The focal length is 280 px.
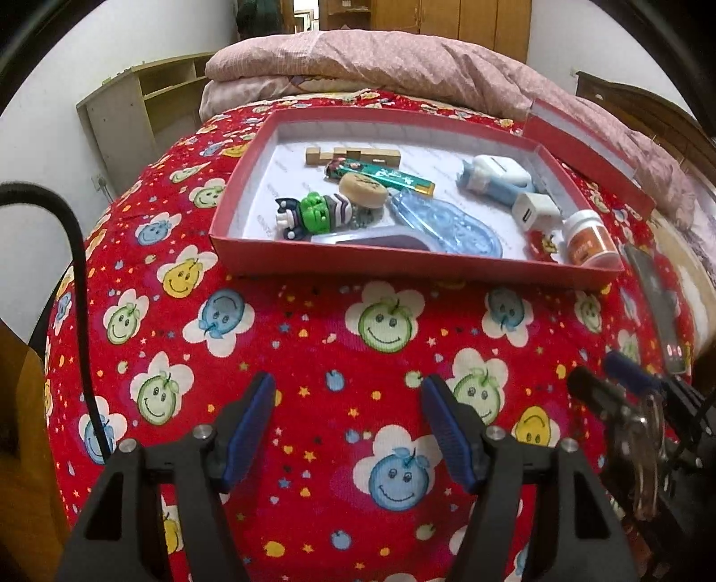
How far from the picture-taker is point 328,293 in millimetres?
143

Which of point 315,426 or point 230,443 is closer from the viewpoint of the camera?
point 230,443

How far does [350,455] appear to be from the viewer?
0.106 metres

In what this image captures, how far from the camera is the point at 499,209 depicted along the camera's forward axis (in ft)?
0.602

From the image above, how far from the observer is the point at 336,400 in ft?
0.387

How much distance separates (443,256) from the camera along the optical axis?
0.120 m

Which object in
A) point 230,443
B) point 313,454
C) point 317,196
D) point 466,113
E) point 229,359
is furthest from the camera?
point 466,113

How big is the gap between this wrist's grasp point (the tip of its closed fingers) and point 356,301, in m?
0.039

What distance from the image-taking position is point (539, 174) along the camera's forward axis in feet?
0.714

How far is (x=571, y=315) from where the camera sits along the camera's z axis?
0.141 m

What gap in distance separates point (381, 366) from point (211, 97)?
0.837m

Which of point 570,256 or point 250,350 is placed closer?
point 250,350

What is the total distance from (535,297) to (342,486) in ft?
0.509

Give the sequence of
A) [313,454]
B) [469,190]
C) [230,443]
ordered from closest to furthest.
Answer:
[230,443], [313,454], [469,190]

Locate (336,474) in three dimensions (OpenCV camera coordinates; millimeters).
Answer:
(-4, 72, 102)

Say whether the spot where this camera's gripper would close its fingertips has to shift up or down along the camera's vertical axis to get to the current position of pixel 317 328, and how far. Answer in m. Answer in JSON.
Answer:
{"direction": "up", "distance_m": 0.024}

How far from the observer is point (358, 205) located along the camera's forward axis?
0.162 metres

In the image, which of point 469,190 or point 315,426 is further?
point 469,190

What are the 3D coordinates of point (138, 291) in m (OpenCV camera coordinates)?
(-0.135, -0.009, 0.141)

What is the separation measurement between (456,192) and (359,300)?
0.412 feet

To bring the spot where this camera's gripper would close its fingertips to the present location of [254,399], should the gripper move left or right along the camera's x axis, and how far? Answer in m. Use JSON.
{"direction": "left", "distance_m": 0.034}

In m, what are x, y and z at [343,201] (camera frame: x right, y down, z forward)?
(-0.002, -0.062, 0.153)

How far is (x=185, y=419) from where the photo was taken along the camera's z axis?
10.9 cm

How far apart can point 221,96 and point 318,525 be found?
2.834 feet

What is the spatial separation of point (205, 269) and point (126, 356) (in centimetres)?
7.4

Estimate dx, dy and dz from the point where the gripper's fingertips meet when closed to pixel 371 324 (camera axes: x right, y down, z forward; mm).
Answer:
(12, -26, 5)

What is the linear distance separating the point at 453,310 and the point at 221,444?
0.125 m
